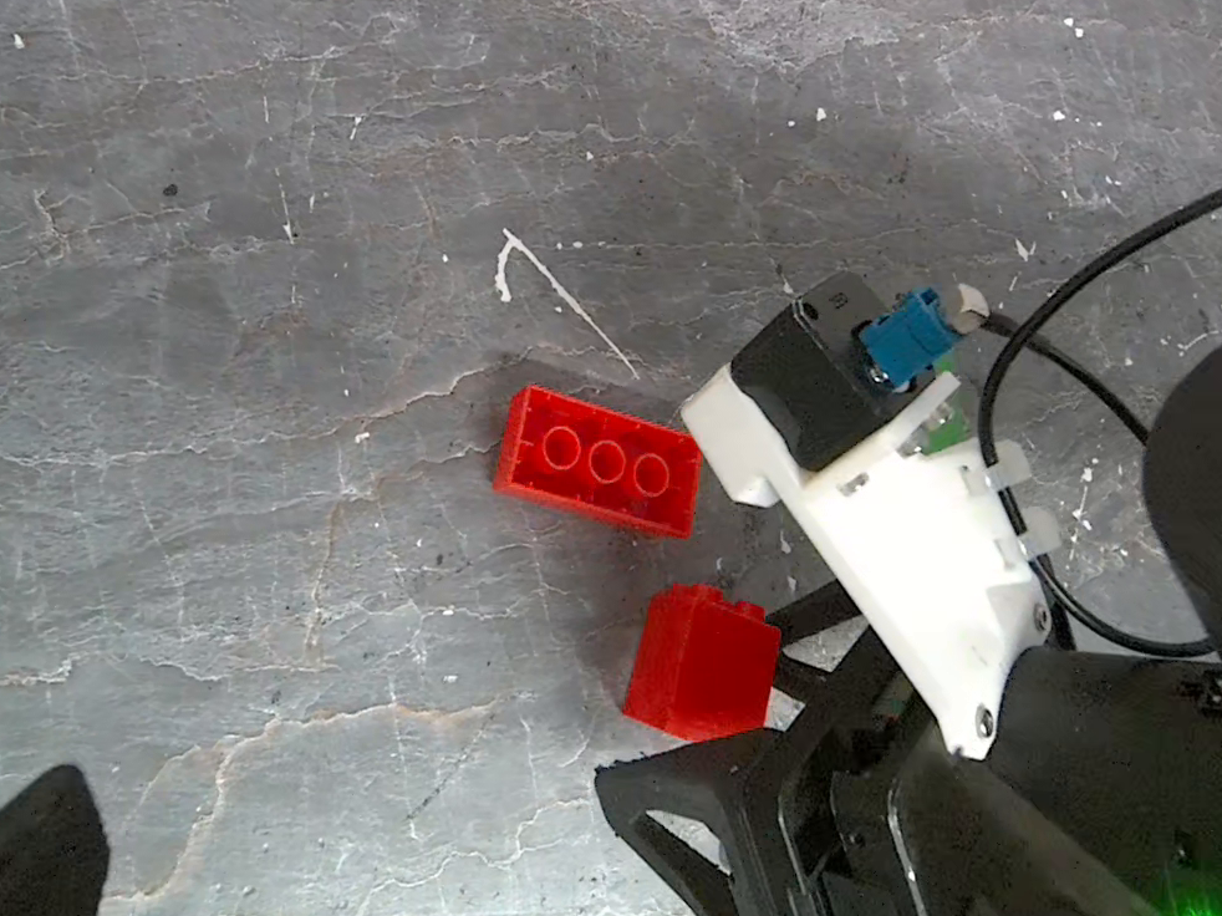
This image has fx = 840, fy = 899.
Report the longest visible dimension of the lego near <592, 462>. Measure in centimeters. It's 6.7 centimetres long.
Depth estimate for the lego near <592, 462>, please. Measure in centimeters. The camera is 27.5 centimetres from the lego near <592, 462>.
